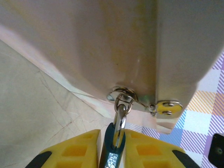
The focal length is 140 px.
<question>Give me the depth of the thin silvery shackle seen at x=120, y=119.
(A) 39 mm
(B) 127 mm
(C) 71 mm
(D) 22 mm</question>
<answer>(C)</answer>
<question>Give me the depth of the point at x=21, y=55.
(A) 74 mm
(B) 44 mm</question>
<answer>(A)</answer>
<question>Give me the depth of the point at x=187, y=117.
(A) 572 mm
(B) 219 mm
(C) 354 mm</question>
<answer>(A)</answer>
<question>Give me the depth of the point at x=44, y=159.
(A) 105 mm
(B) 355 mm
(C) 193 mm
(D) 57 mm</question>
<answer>(D)</answer>
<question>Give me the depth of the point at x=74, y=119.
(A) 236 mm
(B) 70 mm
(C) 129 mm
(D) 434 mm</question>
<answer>(C)</answer>
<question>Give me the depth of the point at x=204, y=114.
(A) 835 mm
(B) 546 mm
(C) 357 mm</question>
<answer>(B)</answer>
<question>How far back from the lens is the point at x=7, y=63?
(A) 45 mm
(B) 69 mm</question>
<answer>(B)</answer>
